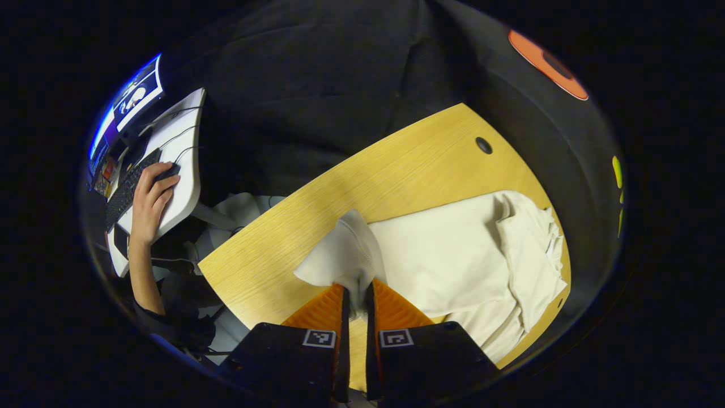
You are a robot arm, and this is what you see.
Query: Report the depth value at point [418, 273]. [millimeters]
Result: 226mm, roughly.
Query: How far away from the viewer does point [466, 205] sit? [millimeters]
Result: Depth: 262mm.
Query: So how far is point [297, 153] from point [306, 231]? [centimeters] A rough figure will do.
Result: roughly 69cm
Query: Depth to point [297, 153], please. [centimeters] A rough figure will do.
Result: 79cm from the camera.
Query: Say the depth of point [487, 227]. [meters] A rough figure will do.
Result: Looks like 0.25m.
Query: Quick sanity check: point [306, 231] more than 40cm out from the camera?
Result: No
